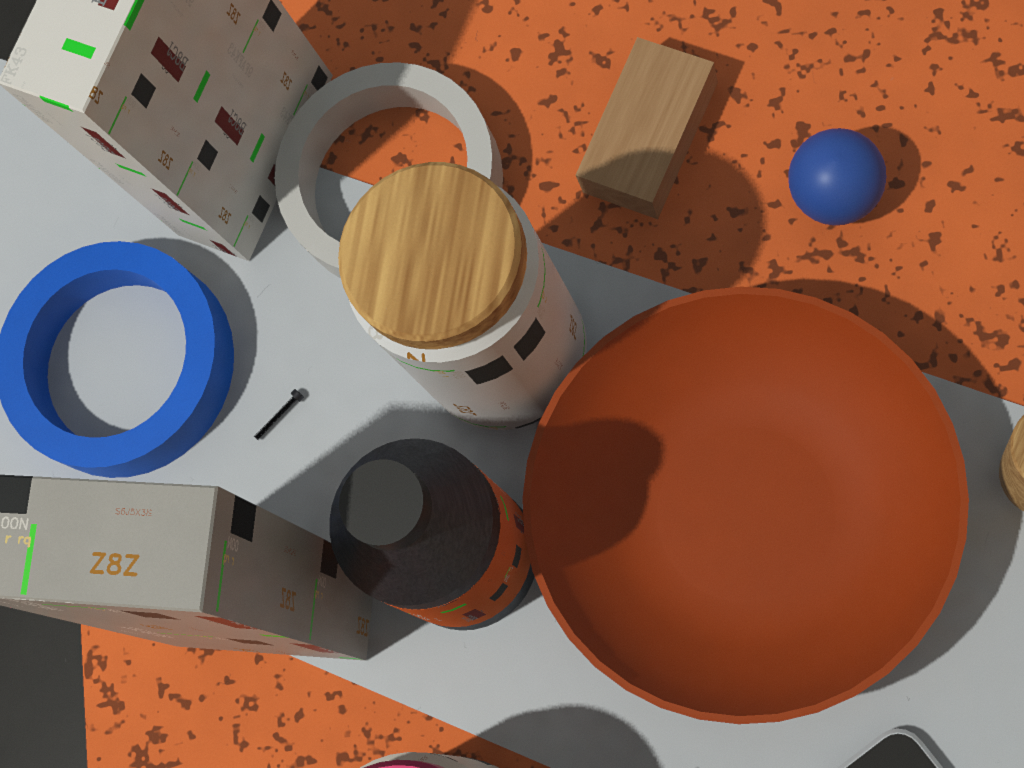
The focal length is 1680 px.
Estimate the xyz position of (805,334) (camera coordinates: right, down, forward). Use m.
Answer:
(0.118, -0.020, 0.673)

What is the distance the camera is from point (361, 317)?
1.992 ft

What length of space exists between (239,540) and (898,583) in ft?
0.851

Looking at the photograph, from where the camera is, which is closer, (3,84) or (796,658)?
(3,84)

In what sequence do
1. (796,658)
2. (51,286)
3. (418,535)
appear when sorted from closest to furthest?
(418,535)
(796,658)
(51,286)

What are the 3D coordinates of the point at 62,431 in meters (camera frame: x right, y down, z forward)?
(-0.195, 0.021, 0.728)

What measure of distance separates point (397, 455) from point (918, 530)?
0.206m

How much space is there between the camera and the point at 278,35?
0.708 metres

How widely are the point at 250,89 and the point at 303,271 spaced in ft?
0.292

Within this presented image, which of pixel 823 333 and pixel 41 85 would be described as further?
pixel 823 333

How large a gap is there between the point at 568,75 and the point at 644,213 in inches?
2.98

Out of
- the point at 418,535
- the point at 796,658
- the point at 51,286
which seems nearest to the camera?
the point at 418,535

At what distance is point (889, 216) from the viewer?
706 mm

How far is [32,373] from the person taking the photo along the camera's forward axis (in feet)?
2.451

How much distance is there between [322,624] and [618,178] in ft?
0.737

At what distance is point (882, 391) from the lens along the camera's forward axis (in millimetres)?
664

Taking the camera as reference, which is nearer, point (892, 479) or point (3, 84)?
point (3, 84)

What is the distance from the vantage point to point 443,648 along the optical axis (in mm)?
697

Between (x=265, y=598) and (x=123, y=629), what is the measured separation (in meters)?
0.088

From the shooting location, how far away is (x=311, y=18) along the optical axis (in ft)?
2.565

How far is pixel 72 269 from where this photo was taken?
746 millimetres

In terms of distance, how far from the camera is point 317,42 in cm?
77.8

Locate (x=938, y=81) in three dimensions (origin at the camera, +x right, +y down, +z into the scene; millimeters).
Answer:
(182, -129, 716)
